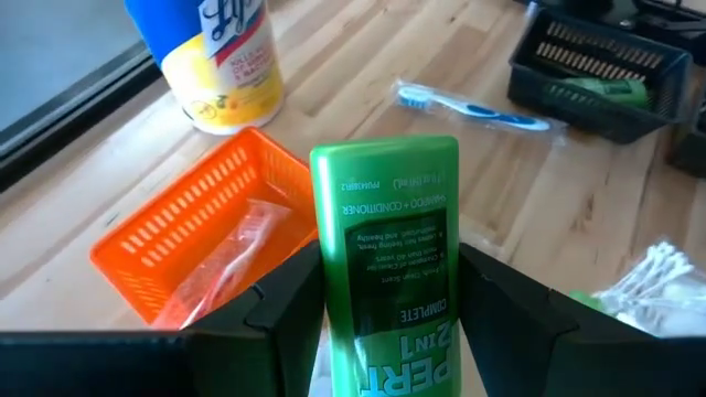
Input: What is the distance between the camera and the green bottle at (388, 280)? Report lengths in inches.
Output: 3.4 in.
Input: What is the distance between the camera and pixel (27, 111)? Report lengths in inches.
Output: 59.3 in.
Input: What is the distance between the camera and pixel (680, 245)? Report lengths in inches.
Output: 12.1 in.
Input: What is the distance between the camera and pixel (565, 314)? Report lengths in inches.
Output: 2.5 in.
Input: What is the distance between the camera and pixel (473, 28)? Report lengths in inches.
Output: 18.0 in.
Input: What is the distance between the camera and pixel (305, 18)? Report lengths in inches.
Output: 18.2 in.
